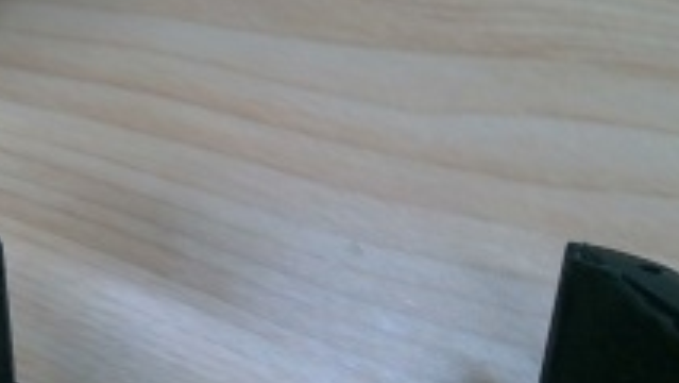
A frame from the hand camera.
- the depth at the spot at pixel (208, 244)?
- 12.0 centimetres
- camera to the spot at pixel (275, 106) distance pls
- 14.0 centimetres
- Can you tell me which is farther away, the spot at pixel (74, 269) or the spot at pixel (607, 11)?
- the spot at pixel (607, 11)
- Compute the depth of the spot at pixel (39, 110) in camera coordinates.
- 13.2 centimetres
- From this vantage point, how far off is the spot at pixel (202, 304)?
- 11.3 centimetres
